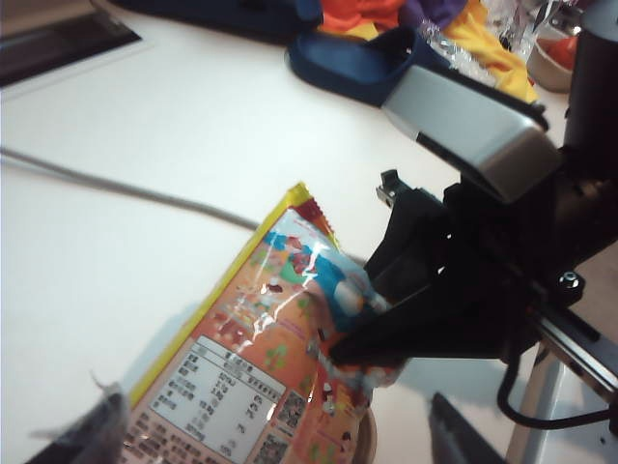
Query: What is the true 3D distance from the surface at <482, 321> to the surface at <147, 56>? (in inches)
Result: 18.7 in
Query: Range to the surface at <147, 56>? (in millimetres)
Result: The surface at <147, 56> sits about 509 mm away.
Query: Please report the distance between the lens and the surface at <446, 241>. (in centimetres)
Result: 23.0 cm from the camera.
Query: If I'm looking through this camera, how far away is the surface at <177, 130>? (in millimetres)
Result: 459 mm.
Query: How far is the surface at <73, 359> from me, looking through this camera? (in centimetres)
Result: It's 30.4 cm away.
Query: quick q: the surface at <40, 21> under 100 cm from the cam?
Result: Yes.
